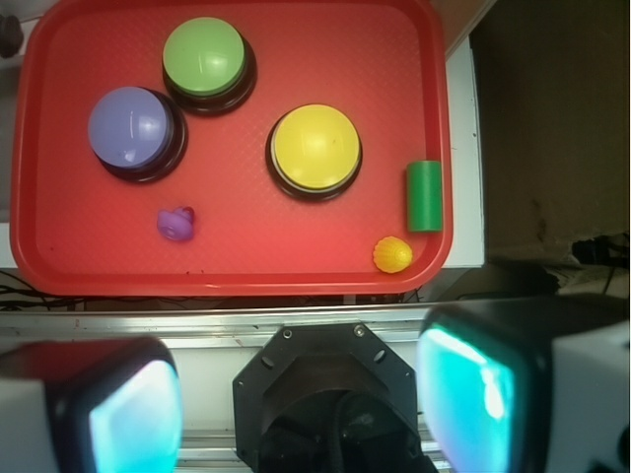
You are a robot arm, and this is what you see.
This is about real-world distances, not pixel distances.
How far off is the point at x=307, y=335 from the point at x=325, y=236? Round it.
9 cm.
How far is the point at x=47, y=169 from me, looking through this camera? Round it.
29 cm.
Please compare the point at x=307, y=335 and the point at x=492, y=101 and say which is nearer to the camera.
The point at x=307, y=335.
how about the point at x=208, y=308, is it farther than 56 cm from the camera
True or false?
False.
